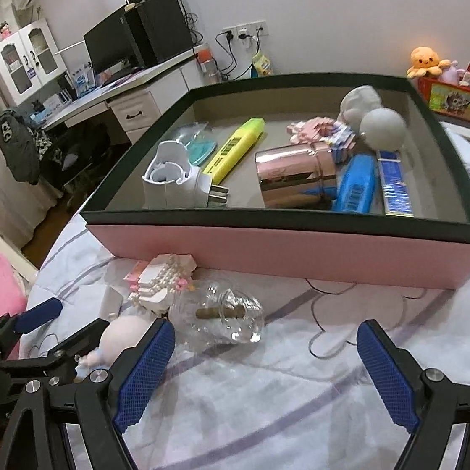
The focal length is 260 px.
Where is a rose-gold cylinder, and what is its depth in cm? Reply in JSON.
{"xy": [295, 175], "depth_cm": 16.1}
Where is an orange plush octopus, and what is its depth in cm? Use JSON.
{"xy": [429, 67], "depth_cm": 68.1}
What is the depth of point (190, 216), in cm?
14.0
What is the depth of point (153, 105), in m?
0.932
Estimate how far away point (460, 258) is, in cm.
11.0
